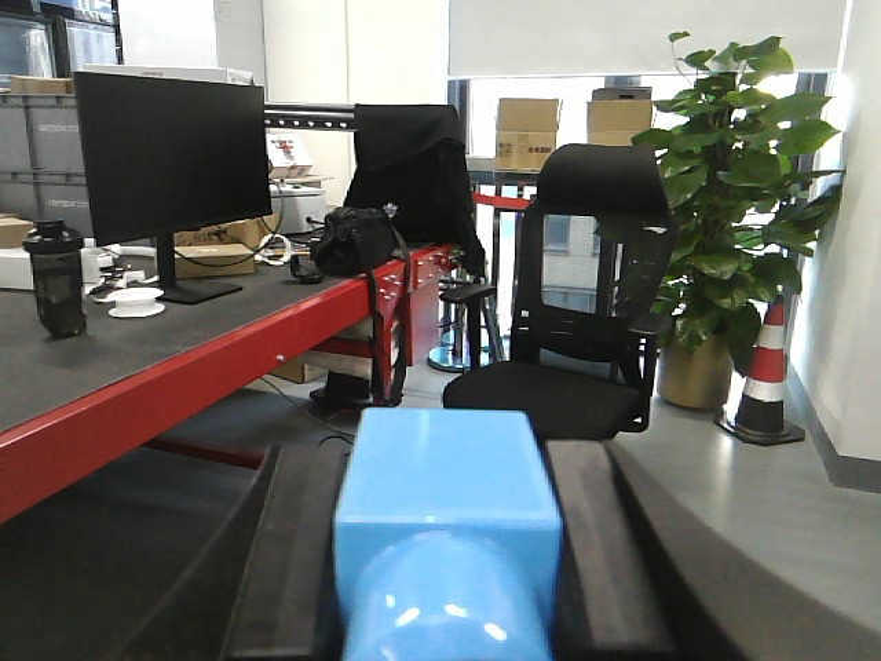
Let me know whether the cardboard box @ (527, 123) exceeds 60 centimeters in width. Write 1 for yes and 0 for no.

0

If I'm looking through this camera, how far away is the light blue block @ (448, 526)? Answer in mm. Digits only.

84

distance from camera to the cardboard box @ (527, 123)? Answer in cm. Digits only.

279.0

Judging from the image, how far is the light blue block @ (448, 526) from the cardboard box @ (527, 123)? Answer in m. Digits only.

2.839

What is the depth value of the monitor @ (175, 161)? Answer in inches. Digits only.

58.4

